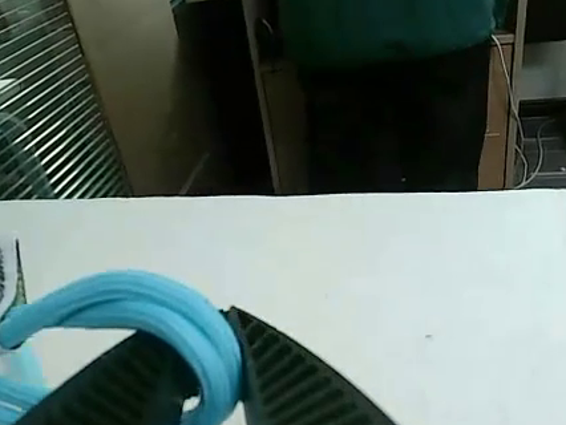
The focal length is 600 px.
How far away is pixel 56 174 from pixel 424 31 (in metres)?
0.74

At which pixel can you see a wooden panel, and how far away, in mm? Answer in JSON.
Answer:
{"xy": [108, 43], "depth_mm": 1295}

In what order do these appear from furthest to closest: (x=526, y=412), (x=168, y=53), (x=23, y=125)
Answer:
1. (x=168, y=53)
2. (x=23, y=125)
3. (x=526, y=412)

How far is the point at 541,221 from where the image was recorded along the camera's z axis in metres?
0.53

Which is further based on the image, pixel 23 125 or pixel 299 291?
pixel 23 125

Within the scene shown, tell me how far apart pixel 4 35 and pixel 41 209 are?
534mm

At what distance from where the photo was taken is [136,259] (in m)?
0.56

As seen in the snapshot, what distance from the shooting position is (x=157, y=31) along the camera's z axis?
4.948 ft

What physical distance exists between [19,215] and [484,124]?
0.92 meters

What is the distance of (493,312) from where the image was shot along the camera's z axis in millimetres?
436

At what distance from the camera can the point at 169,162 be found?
1576 mm

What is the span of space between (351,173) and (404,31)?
35.1 cm

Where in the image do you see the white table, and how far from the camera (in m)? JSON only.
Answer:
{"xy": [405, 256], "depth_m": 0.507}

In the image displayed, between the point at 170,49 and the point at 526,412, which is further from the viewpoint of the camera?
the point at 170,49

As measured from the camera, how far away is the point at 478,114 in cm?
120.9

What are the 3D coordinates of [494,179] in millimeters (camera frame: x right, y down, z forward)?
(485, -74, 1411)

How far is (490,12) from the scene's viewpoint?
1049 millimetres

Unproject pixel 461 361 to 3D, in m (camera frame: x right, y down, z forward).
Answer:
(0.117, 0.099, 0.399)

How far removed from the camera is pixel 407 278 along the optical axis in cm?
48.1
